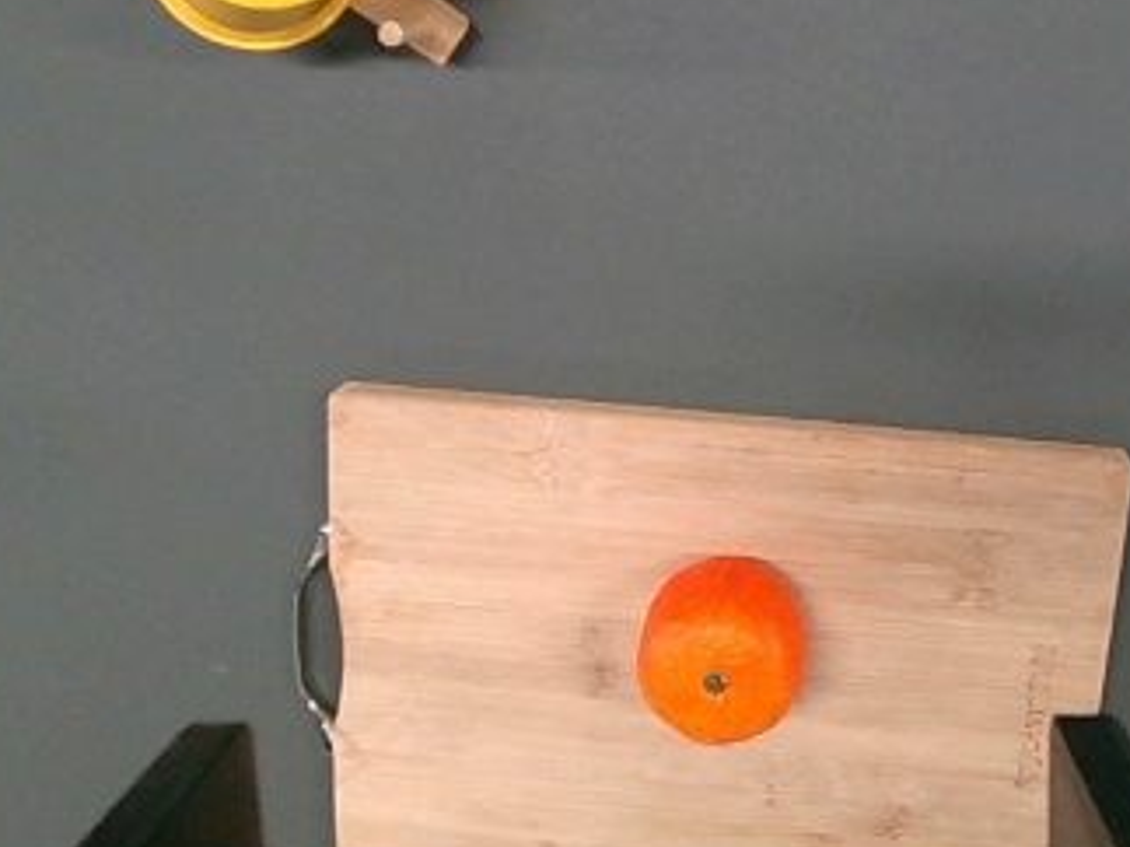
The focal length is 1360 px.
Prompt: Which is narrower in reality: the orange at <722, 631> or the wooden cutting board at <505, 526>?
Response: orange

Prompt: The spot occupied by the orange at <722, 631> is where the wooden cutting board at <505, 526> needs to end up; what move in the camera's left/right, up/down and forward/back directions gets it there? I need it in m.
Response: 0.092 to the right, then 0.031 down, then 0.053 back

